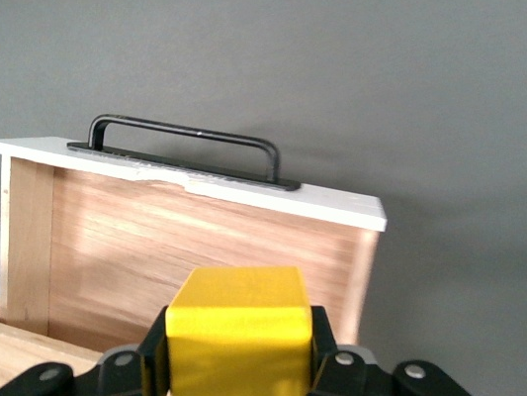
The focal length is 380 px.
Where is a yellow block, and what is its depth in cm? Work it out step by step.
Position in the image: (239, 328)
Opposite edges: (169, 349), (309, 349)
Size in pixels = 309 - 169 = 140 px
Actual size ~ 4.7 cm
Depth = focal length * actual size / size in pixels = 380 * 4.7 / 140 = 12.8 cm
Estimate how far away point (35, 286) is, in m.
0.377
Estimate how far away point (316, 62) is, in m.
0.409
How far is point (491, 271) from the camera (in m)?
0.419
